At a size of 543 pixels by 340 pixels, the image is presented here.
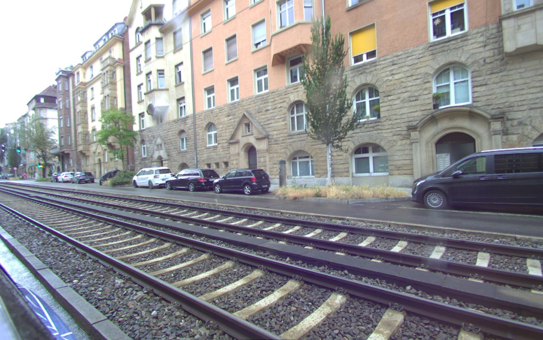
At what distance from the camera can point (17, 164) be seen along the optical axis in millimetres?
70401

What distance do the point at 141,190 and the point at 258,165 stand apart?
9.58m

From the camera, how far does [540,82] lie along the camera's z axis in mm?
11186

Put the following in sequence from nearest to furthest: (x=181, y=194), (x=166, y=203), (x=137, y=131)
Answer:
1. (x=166, y=203)
2. (x=181, y=194)
3. (x=137, y=131)

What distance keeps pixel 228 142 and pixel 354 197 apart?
44.0ft

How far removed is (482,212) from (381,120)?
25.0ft

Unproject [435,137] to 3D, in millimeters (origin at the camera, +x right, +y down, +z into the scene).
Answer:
(8120, -1497, 13658)

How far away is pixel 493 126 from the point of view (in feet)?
39.2

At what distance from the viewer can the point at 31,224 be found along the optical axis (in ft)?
28.0

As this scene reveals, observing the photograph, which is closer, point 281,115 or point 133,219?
point 133,219

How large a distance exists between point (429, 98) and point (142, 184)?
21.0 m

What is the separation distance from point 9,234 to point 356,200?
11.0 meters

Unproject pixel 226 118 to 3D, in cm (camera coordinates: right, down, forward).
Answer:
(-340, -413, 2348)

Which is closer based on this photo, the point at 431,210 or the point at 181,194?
the point at 431,210

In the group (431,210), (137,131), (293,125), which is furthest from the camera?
(137,131)

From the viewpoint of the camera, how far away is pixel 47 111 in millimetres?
68923

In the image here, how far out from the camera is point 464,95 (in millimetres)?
13201

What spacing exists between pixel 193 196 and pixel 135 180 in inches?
418

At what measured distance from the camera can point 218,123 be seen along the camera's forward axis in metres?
24.1

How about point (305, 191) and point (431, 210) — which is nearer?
point (431, 210)

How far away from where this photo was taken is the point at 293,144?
62.5 feet

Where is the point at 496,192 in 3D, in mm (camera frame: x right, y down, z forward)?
(6817, 685, 8397)

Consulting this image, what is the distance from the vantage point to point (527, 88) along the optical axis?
11.4 metres
